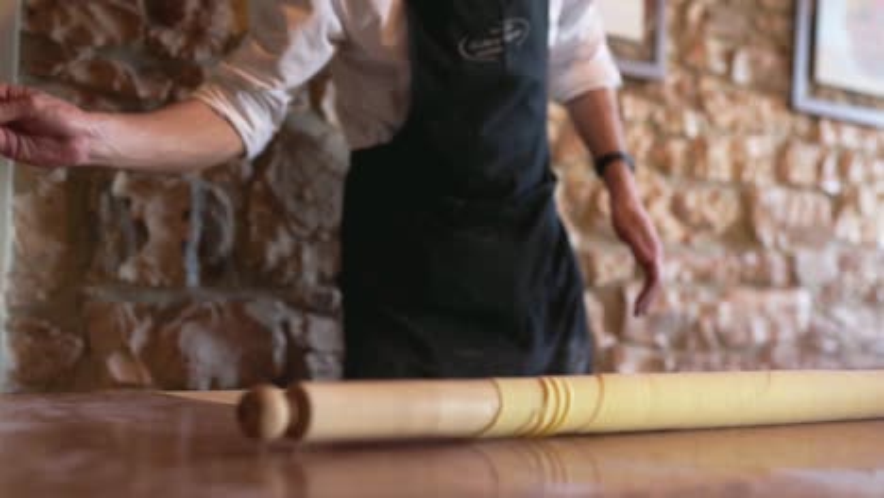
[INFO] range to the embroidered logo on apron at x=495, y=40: 1.70 m.
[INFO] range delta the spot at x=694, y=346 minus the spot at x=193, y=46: 0.48 m.
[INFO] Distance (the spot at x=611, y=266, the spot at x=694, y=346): 0.21 m.
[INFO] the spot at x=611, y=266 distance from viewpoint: 2.24 m.
